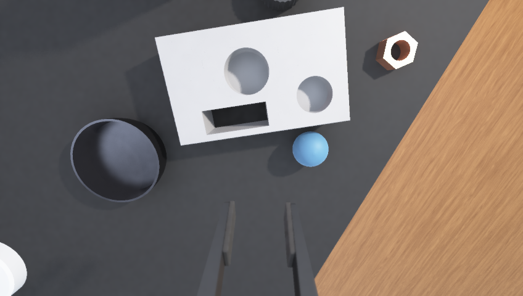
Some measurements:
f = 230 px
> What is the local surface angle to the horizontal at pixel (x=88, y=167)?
83°
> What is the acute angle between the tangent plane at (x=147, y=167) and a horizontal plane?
0°
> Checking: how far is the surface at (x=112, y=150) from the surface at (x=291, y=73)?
223 millimeters
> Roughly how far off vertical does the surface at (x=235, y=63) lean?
89°
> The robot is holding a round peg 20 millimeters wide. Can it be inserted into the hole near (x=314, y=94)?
yes
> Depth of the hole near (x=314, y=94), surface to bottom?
18 millimeters
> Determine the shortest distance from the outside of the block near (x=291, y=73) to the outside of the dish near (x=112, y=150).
33 millimeters
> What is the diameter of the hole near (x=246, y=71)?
43 millimeters
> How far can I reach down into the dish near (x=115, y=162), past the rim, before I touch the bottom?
24 millimeters
